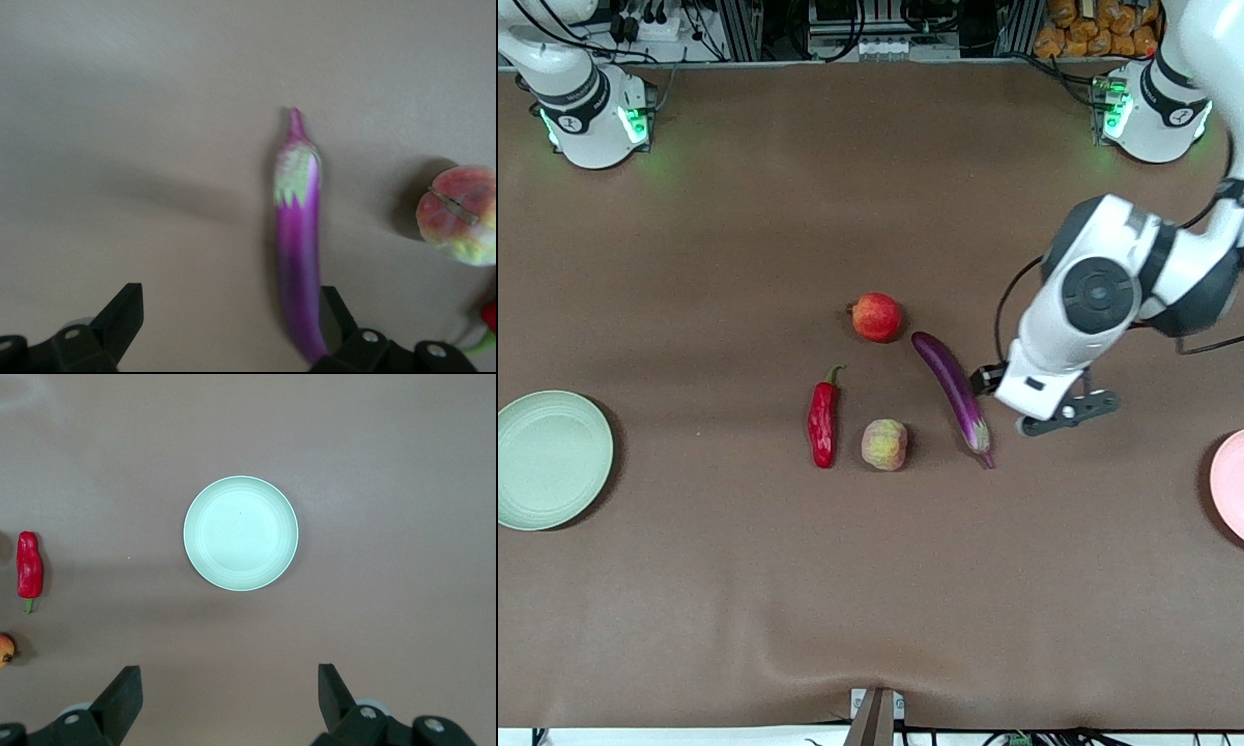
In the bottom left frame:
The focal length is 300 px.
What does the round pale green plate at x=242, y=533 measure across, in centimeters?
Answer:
approx. 22.7 cm
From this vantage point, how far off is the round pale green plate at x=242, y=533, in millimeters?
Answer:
approx. 607 mm
